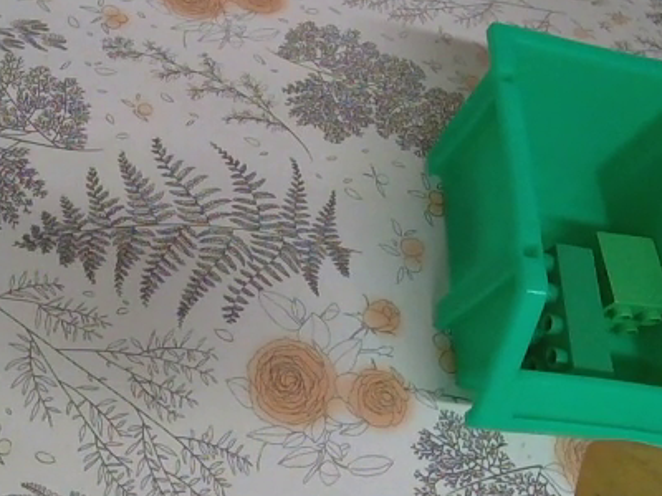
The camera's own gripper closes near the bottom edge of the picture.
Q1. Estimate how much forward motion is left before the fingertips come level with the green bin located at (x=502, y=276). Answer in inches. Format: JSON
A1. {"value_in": 6.1}

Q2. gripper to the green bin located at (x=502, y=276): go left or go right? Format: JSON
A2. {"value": "right"}

